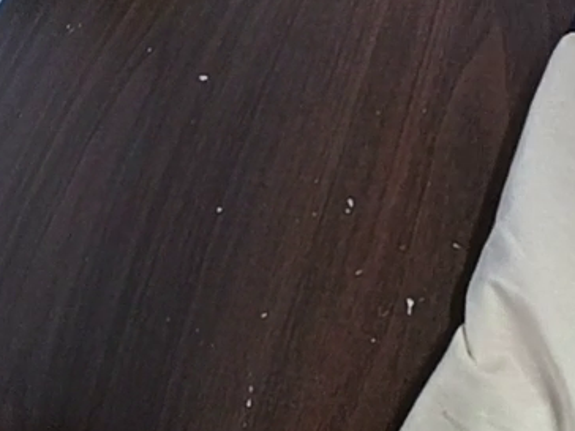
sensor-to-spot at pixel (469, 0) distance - 228 mm
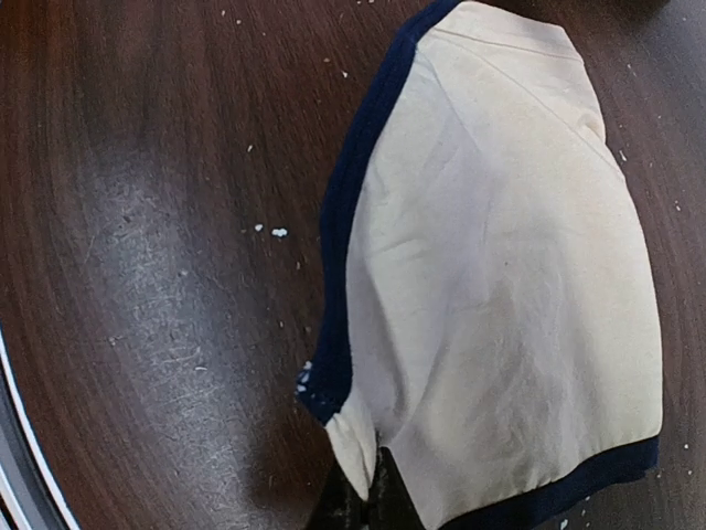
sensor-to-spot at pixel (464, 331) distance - 120 mm
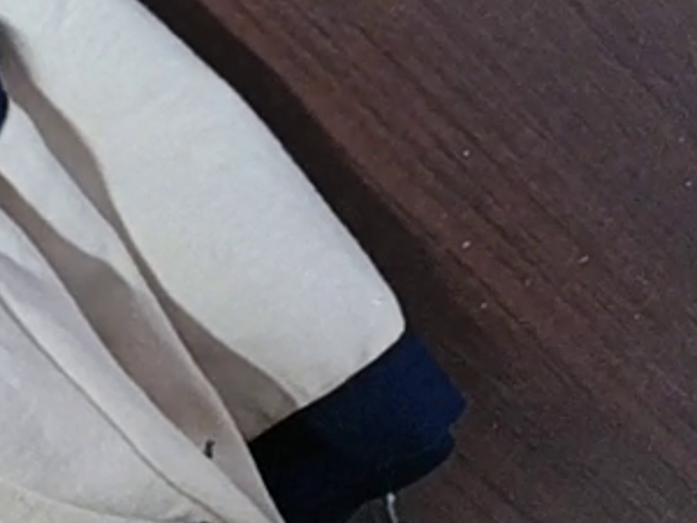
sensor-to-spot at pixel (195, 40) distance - 113 mm
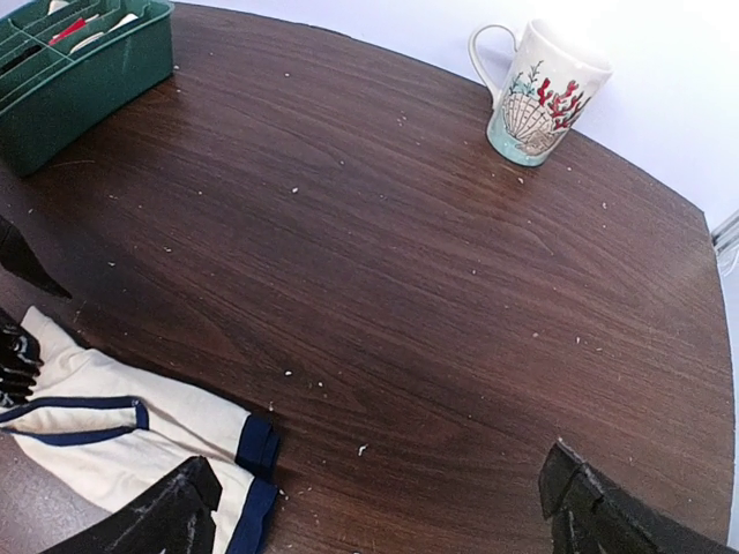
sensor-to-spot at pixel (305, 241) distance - 291 mm
